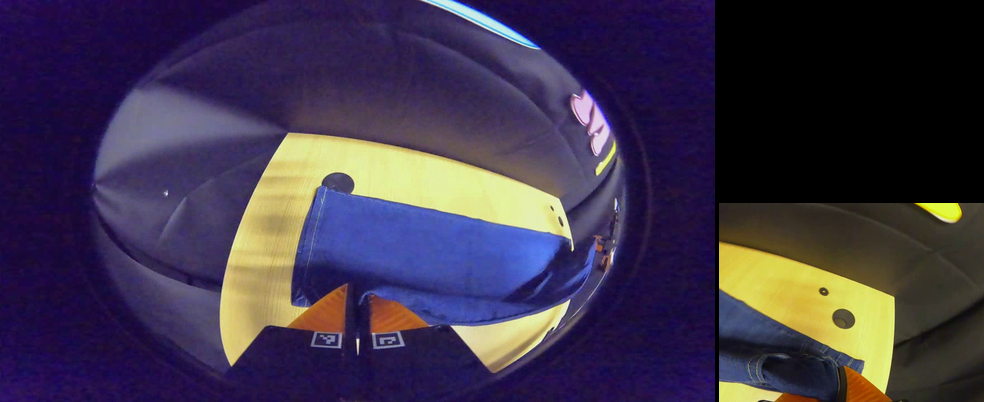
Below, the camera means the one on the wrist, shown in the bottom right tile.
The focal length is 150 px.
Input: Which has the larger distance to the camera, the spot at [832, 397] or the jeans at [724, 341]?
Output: the jeans at [724, 341]
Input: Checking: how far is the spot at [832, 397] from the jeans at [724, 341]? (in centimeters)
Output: 28.4 cm
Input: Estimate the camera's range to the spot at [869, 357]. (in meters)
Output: 0.344 m
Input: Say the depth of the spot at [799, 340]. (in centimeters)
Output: 29.9 cm
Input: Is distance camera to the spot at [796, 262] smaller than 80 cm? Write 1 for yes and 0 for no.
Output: 1
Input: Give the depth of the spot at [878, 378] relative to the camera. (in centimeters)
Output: 32.1 cm
